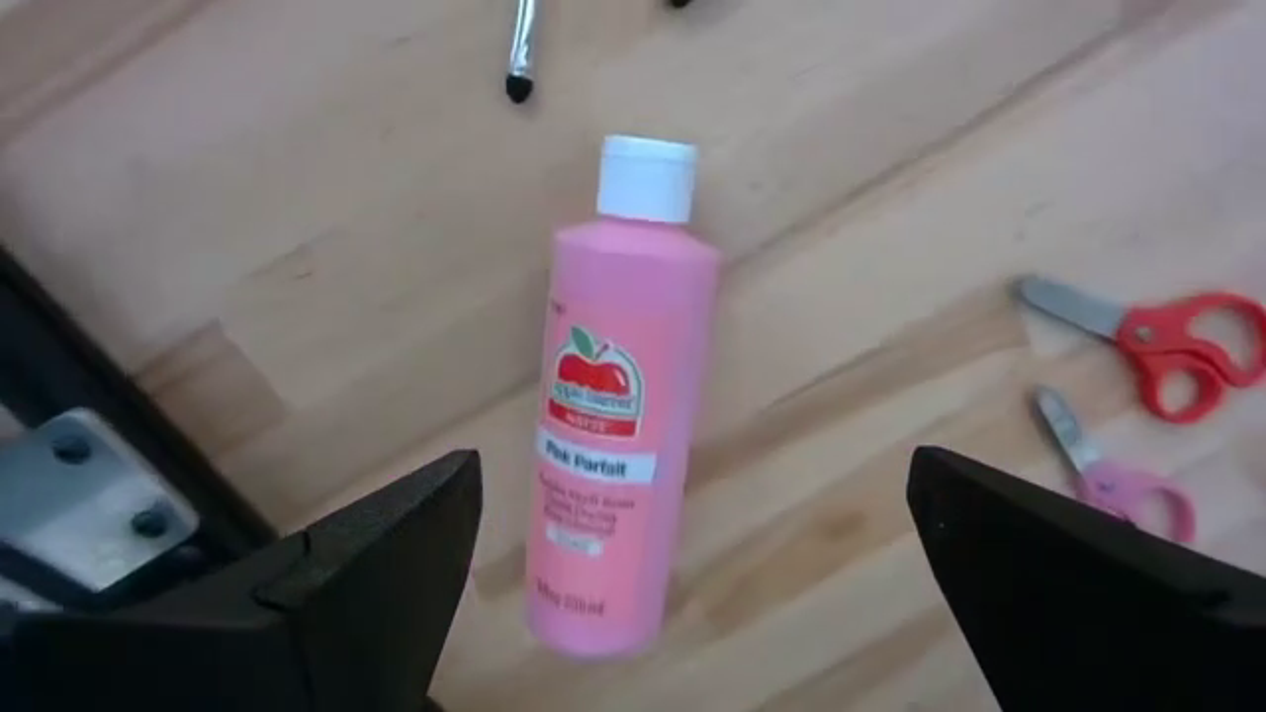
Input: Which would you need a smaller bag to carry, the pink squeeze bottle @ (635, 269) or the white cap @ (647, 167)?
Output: the white cap
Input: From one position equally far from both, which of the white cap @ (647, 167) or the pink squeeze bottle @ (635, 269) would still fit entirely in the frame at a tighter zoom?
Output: the white cap
